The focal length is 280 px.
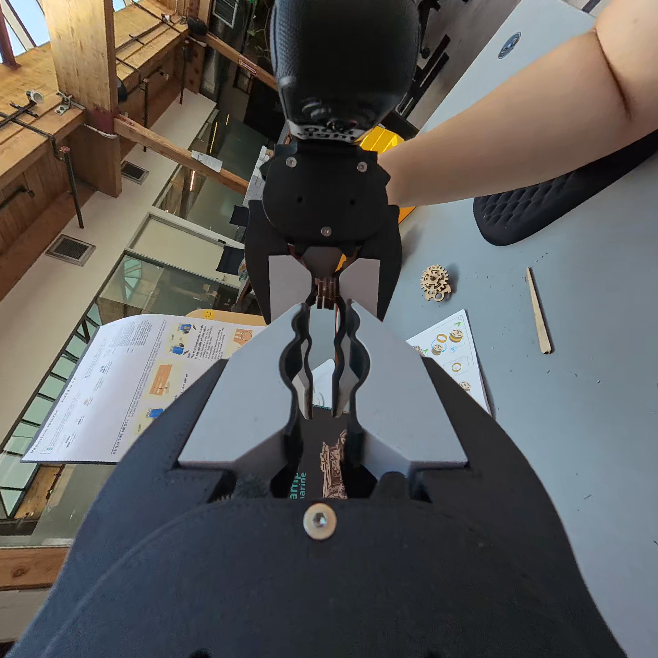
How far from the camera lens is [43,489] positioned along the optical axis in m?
3.171

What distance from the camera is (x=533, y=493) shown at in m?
0.058

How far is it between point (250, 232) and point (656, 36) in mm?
317

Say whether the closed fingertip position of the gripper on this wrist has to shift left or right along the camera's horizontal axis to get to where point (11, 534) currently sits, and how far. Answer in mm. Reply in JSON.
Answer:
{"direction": "left", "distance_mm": 3339}

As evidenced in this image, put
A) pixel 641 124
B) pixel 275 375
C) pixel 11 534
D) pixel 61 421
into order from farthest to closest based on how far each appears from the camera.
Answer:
1. pixel 11 534
2. pixel 61 421
3. pixel 641 124
4. pixel 275 375

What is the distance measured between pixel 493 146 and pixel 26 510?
4.948m

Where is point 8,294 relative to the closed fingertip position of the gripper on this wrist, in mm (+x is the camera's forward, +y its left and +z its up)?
(3237, 3936, 413)

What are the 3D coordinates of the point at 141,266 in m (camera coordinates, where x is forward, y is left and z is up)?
(4.513, 3.073, 1.028)

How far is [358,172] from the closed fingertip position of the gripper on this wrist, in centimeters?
7.8

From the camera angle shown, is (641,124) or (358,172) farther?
(641,124)

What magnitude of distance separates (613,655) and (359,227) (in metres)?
0.162

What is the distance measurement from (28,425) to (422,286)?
182.22 inches

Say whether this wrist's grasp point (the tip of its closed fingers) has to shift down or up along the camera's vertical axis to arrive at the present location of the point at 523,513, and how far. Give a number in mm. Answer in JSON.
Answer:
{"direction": "down", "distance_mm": 51}

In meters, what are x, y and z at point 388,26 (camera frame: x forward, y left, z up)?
(0.075, -0.016, 0.082)

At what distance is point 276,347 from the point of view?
100 mm

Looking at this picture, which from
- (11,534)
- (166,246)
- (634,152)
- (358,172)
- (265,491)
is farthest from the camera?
(166,246)

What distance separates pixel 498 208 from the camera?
0.359m

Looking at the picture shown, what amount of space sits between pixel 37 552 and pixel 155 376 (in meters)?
2.385

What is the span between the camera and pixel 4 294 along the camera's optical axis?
11.033 feet

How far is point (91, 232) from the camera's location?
427.7 centimetres

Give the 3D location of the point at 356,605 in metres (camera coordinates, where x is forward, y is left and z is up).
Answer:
(0.041, -0.004, -0.041)

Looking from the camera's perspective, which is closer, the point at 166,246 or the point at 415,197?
the point at 415,197

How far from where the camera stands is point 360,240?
162 millimetres

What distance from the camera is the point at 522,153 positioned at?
0.246 metres

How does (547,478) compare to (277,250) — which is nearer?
(277,250)

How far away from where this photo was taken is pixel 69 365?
3593 millimetres

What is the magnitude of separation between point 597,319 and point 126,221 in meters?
6.004
